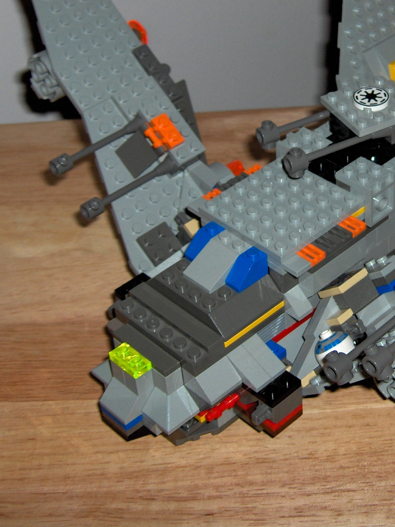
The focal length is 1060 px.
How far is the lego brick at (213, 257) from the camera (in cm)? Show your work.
Opposite edges: (234, 234), (199, 285)
Actual span ≈ 2.4 cm
Span in pixels = √((234 − 199)² + (285 − 234)²) = 62 px
Distance = focal length × actual span ÷ span in pixels = 1060 × 2.4 ÷ 62 = 41.0 cm
